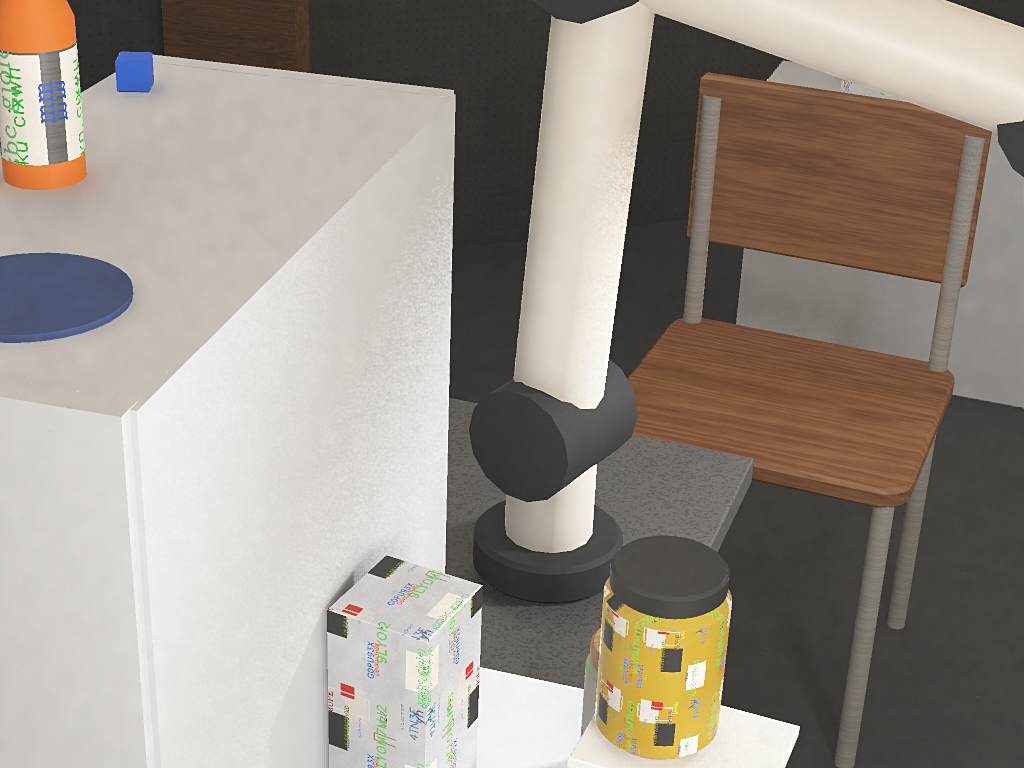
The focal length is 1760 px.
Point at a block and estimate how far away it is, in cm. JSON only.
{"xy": [134, 71], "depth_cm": 116.5}
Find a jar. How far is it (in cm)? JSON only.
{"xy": [663, 647], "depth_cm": 97.6}
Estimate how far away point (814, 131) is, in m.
2.531
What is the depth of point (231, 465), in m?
0.893
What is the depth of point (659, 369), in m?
2.572
